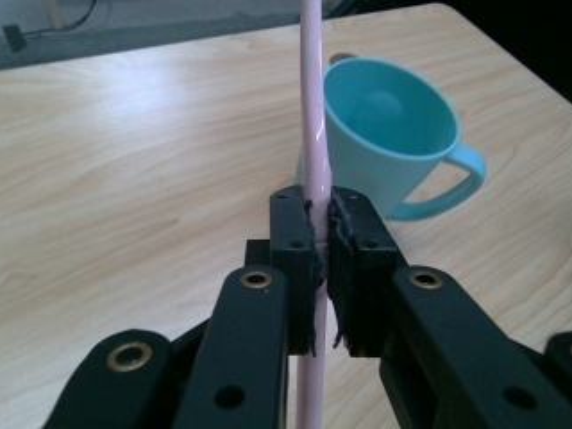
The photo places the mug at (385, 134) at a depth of 27.6 cm.
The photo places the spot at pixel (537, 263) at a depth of 33.2 cm.
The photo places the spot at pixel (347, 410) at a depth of 22.4 cm.
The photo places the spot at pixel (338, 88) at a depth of 25.2 cm.
